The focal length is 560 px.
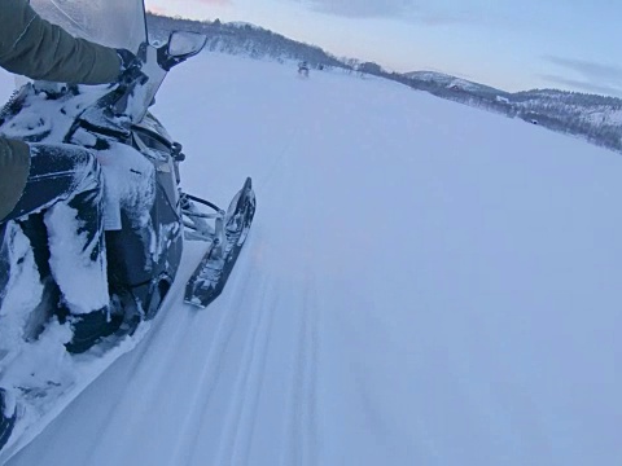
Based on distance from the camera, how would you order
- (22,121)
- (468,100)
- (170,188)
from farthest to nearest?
(468,100)
(170,188)
(22,121)

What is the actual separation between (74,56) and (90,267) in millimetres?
754

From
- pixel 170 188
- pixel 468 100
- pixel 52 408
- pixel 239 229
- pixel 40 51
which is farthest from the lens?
pixel 468 100

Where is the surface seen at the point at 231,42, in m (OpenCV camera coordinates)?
(-9.09, -21.66, 62.92)

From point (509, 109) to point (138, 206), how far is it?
5060 cm

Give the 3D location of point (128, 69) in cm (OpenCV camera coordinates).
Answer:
(-72, -65, 217)

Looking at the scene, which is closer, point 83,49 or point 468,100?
point 83,49

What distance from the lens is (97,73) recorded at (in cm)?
178

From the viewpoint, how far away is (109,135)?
7.52 feet

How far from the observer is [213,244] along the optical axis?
3.36m

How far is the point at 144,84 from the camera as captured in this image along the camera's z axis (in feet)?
8.20

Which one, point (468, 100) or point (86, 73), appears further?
point (468, 100)

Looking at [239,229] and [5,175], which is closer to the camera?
[5,175]

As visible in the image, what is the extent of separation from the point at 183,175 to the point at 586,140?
29.8 metres

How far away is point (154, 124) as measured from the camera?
2.83m

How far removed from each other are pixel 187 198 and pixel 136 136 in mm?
1033

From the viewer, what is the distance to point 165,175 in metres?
2.63

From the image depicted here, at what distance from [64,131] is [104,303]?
0.70 meters

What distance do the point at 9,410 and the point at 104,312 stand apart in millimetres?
605

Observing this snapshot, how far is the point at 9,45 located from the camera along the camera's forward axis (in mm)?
1360

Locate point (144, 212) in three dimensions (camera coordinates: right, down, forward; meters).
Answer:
(-0.68, -0.08, 2.24)

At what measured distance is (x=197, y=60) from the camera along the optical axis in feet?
66.9

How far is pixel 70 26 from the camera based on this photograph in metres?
2.36
